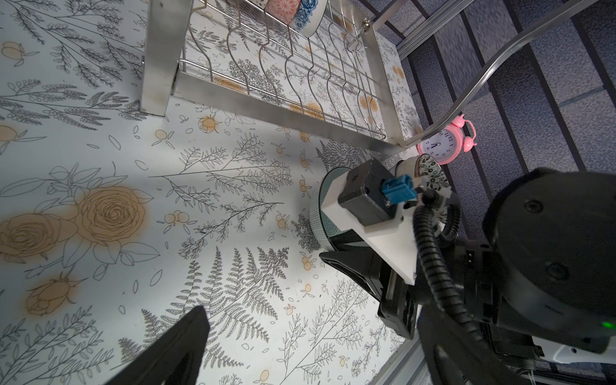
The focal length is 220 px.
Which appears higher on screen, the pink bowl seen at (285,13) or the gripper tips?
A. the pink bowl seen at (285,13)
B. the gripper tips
A
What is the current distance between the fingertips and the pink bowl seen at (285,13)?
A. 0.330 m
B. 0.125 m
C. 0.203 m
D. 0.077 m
A
